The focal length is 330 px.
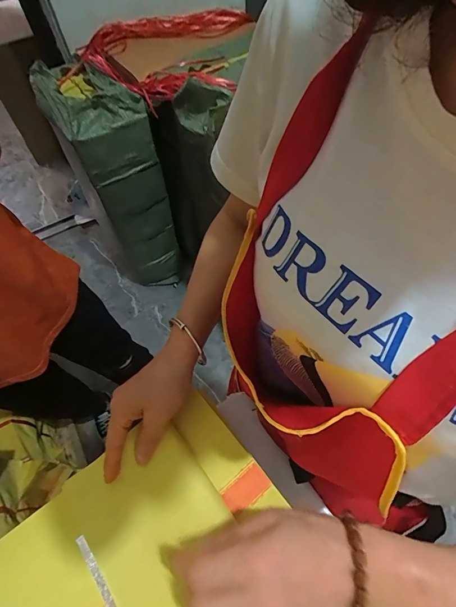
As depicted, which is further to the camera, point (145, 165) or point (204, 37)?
point (204, 37)

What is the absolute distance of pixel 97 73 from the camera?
116.8 centimetres

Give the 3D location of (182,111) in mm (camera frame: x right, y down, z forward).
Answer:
(-131, -549, 945)

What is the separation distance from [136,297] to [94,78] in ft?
3.071

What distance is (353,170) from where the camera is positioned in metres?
0.169

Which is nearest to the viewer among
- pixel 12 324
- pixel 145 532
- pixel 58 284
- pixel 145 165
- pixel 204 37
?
pixel 145 532

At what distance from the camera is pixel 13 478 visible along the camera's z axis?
2.576 ft

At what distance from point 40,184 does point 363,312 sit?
2722 mm

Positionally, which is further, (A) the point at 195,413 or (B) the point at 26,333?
(B) the point at 26,333

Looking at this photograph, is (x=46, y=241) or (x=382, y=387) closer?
(x=382, y=387)

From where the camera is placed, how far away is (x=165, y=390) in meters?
0.316

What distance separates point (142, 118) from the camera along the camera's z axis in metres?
1.065

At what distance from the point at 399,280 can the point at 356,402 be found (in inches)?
2.88

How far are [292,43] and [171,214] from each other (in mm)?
1303

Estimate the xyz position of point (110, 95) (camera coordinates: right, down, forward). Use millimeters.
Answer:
(-349, -620, 988)

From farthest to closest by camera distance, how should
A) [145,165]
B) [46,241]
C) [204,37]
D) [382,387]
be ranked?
[46,241], [204,37], [145,165], [382,387]

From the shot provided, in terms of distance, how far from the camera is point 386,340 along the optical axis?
167mm

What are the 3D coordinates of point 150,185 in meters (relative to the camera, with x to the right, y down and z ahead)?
(-0.288, -0.441, 1.235)

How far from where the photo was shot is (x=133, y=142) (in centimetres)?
107.2

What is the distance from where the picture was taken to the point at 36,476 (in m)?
0.819

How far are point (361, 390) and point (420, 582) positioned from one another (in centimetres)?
13.4

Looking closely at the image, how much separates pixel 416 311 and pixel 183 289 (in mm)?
1622

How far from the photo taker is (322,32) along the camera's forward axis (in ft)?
0.599
